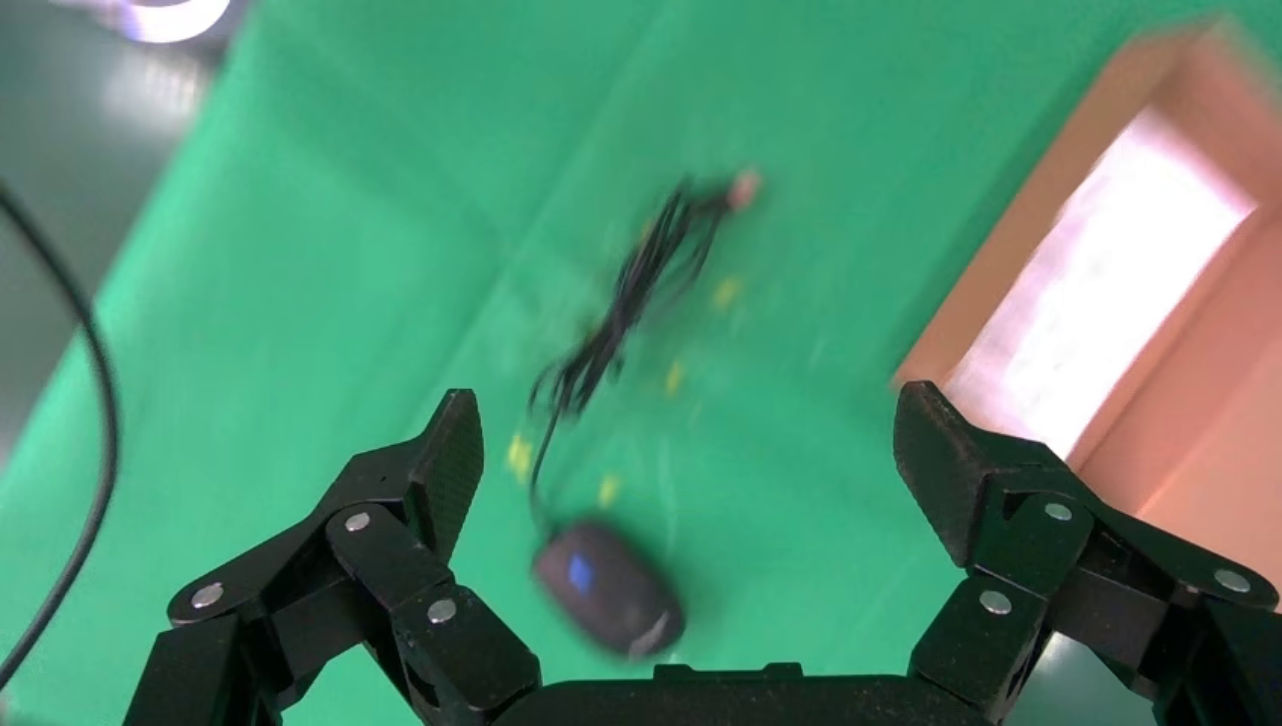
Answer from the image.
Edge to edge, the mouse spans 56 mm.
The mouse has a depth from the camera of 383 mm.
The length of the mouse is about 96 mm.
